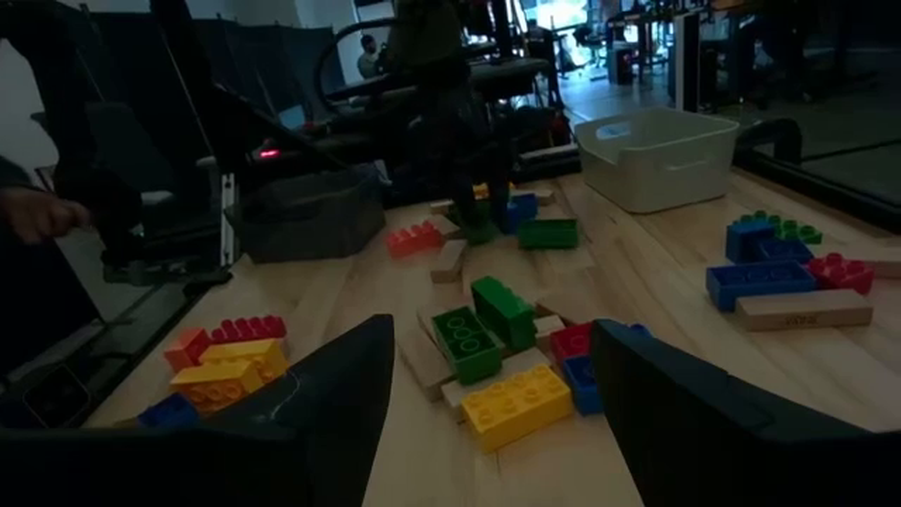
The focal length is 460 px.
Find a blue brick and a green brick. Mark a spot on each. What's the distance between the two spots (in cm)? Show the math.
Blue brick: pixel (173, 413), depth ≈ 36.2 cm
Green brick: pixel (470, 351), depth ≈ 31.0 cm
Gap across the image ≈ 24.3 cm
Depth gap = 36.2 - 31.0 = 5.2 cm
Distance = √(gap across the image² + depth gap²) = √(24.3² + 5.2²) = 24.9 cm
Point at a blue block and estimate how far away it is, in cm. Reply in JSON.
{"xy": [758, 279], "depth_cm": 34.6}
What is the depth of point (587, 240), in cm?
50.9
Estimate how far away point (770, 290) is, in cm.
33.6
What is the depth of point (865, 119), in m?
3.238
